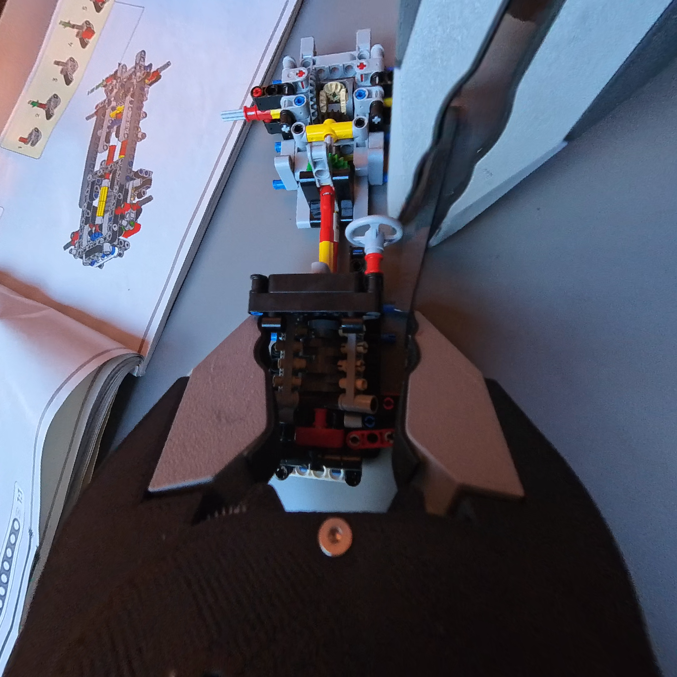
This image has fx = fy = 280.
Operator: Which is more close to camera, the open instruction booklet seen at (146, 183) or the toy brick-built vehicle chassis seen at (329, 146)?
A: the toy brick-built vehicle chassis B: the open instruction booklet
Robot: A
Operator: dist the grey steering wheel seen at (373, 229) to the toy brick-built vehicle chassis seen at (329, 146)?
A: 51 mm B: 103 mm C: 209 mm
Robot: A
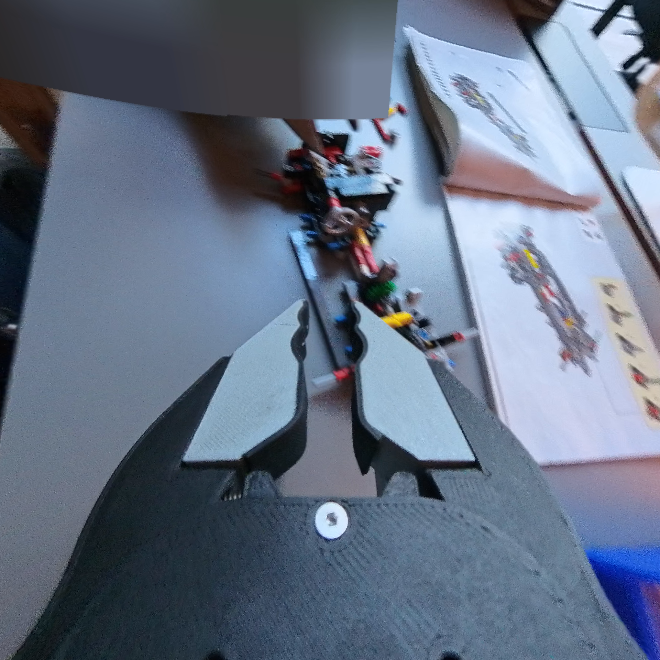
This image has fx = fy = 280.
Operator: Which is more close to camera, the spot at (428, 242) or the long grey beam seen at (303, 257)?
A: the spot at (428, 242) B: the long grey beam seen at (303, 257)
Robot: B
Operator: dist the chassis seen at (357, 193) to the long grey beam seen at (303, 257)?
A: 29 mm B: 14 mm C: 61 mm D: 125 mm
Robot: C
